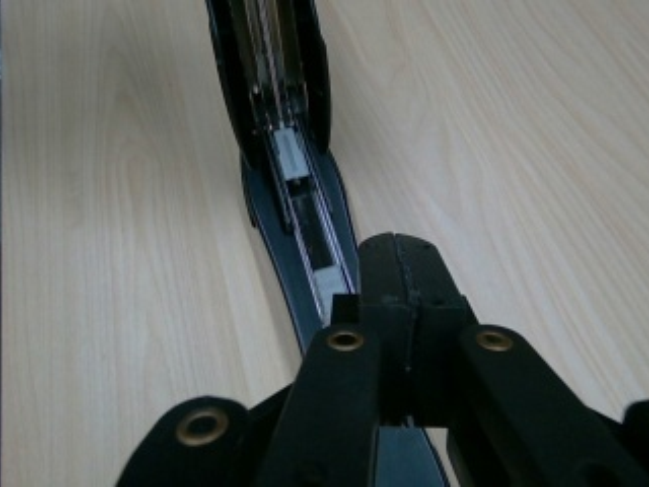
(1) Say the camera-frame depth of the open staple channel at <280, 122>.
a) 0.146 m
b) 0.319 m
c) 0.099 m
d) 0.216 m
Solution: d
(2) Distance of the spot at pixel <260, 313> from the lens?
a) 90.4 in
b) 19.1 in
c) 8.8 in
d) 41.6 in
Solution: c
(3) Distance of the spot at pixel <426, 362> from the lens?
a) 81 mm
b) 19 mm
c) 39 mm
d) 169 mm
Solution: a
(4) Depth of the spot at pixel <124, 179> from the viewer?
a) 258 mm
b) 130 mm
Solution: a
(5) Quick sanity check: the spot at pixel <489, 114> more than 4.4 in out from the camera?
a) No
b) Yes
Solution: b
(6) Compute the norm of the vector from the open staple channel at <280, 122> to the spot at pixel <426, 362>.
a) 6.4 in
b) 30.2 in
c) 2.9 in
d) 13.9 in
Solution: a
